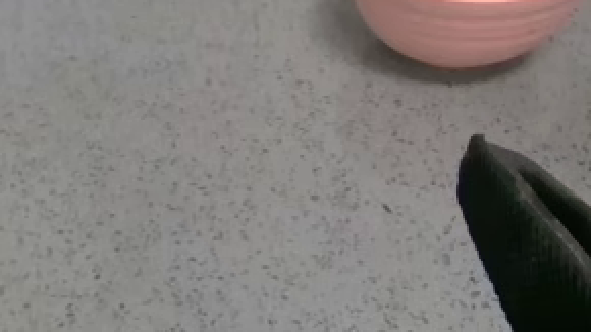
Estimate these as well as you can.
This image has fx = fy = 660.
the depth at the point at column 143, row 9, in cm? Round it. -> 51
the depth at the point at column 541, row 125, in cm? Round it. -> 41
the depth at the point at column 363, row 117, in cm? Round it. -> 42
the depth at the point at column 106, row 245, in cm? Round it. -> 34
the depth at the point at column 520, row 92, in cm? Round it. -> 44
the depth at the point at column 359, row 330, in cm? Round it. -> 31
